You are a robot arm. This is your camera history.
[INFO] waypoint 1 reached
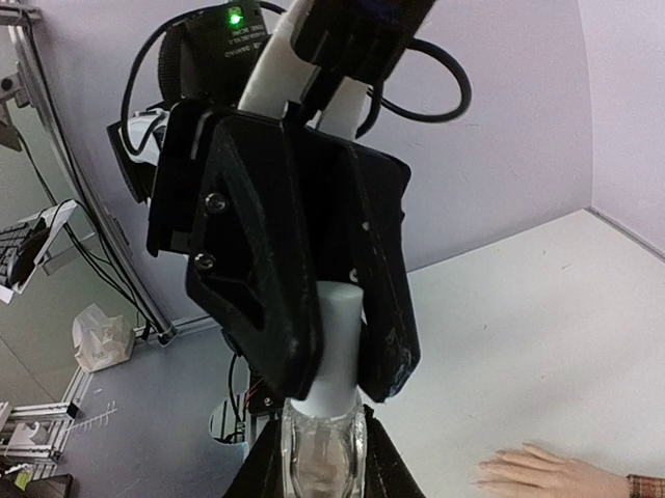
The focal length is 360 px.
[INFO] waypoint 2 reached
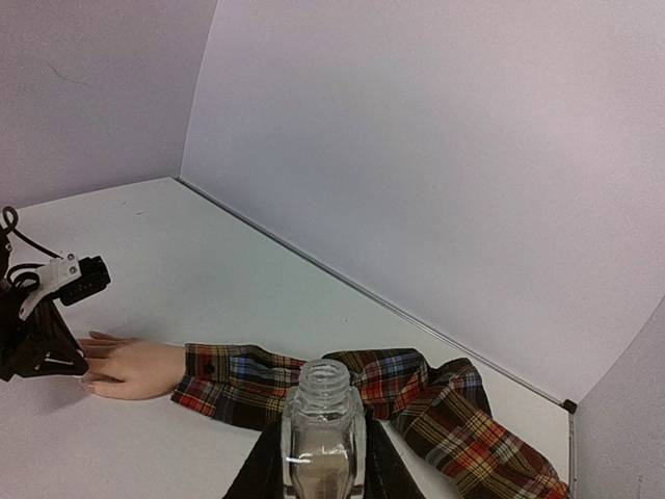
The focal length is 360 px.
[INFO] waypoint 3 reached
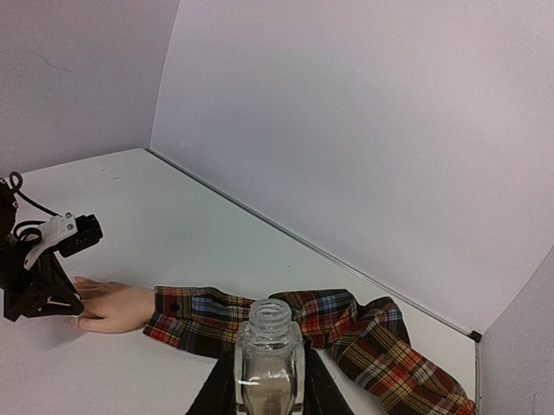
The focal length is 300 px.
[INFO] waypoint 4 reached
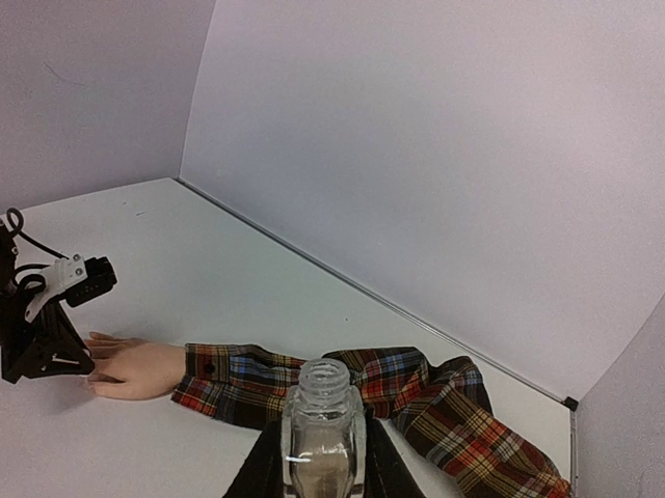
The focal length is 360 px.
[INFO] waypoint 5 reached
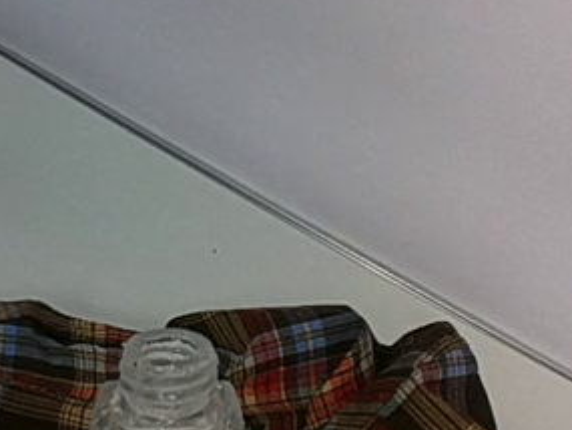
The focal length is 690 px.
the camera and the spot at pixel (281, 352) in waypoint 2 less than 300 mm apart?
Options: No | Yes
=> No
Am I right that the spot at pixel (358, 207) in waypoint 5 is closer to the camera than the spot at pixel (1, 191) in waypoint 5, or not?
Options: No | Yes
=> No
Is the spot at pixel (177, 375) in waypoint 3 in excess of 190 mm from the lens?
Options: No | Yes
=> Yes
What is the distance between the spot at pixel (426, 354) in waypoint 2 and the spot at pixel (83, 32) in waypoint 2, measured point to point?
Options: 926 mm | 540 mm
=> 926 mm
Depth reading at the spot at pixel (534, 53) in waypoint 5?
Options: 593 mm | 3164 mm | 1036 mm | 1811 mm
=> 593 mm
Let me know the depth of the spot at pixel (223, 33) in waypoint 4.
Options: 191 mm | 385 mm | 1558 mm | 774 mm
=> 774 mm
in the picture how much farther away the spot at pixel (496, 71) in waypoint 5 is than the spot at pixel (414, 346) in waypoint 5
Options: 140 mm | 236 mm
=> 140 mm
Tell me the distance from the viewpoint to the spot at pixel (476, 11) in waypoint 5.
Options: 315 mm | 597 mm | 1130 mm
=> 597 mm
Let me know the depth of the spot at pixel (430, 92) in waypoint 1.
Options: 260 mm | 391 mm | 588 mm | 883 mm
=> 588 mm
